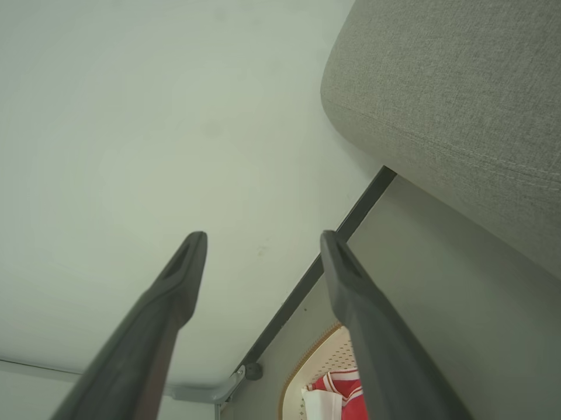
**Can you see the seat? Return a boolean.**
true

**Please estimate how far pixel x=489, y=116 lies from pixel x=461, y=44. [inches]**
2.8 in

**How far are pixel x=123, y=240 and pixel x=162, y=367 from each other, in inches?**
27.5 in

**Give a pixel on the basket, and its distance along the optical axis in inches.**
x=321, y=356, 21.8 in

